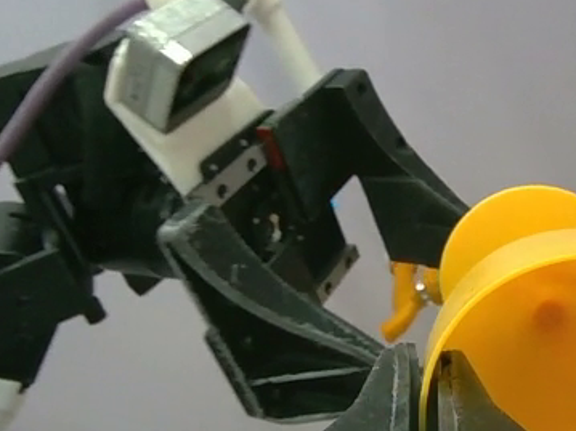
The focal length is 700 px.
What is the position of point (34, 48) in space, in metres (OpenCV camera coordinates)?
(-0.213, -0.144, 0.657)

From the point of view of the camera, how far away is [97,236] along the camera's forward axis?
0.344 m

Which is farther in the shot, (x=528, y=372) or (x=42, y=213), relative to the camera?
(x=42, y=213)

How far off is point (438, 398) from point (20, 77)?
274mm

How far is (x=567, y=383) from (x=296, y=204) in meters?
0.175

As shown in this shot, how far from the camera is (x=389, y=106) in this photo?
0.773 meters

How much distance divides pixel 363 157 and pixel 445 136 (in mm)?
503

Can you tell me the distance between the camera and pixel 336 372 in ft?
0.909

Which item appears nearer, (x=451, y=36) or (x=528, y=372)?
(x=528, y=372)

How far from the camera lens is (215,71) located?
0.273m

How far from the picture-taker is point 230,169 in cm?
28.5

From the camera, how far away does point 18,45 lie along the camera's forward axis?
0.653 metres

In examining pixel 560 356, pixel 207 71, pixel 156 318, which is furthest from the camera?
pixel 156 318

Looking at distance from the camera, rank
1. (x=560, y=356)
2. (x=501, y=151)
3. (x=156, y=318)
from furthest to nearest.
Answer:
1. (x=501, y=151)
2. (x=156, y=318)
3. (x=560, y=356)

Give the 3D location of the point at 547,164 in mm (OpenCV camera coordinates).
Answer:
(334, -67, 857)

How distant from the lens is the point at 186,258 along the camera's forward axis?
10.31 inches

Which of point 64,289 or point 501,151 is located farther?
point 501,151

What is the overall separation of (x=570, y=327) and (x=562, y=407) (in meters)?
0.019

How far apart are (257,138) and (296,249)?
0.163ft

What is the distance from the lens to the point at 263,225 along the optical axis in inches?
11.77

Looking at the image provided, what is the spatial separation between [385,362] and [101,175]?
0.763 feet

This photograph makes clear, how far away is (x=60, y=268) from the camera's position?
33.6cm

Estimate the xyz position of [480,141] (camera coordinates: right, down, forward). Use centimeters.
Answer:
(23.2, -9.0, 81.8)
